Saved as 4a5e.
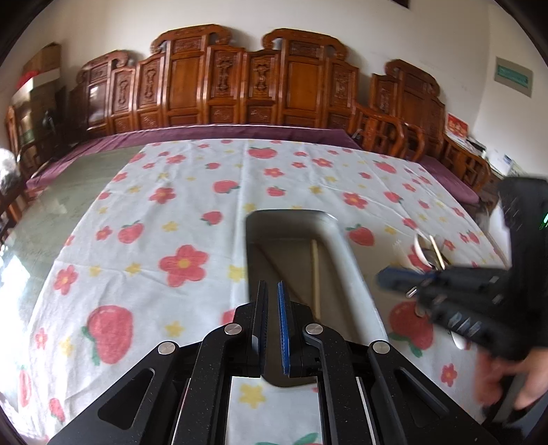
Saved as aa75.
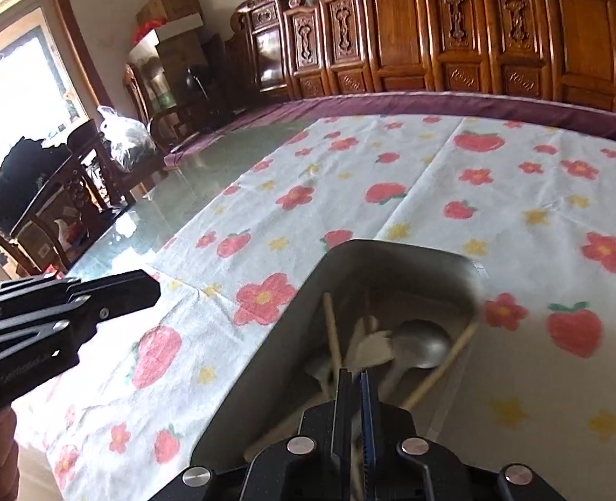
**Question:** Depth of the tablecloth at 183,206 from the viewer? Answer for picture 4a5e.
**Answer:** 357 mm

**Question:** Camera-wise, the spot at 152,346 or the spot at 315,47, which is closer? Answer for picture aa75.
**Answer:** the spot at 152,346

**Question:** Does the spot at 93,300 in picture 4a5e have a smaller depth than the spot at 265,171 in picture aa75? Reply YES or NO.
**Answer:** YES

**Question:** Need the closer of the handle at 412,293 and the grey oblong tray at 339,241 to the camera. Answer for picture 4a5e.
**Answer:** the handle

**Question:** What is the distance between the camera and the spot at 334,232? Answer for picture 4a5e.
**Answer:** 278 mm

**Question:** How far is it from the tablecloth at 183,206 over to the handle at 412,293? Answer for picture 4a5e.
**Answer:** 358 mm

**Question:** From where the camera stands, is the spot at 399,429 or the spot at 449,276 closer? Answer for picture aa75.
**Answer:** the spot at 399,429

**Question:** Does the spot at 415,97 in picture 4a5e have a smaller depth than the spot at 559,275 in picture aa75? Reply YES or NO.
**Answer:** NO

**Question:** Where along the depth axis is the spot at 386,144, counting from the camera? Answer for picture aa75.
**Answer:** 511 mm

